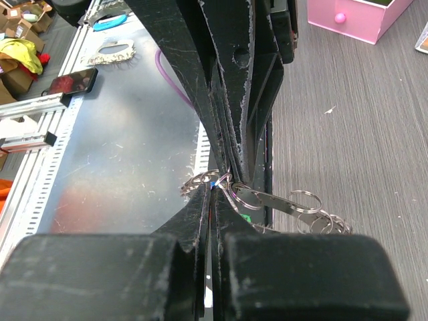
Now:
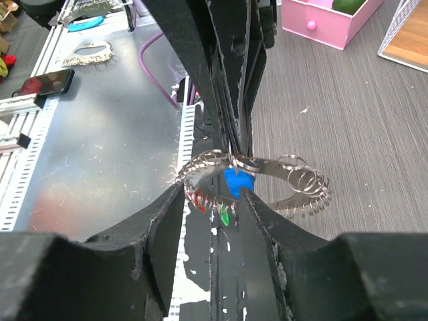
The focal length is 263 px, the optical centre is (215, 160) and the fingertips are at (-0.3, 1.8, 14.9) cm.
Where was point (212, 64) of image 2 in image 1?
[211, 78]
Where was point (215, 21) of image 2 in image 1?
[212, 26]
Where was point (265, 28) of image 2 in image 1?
[280, 38]
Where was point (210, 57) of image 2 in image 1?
[210, 70]
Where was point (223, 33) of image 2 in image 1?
[221, 41]
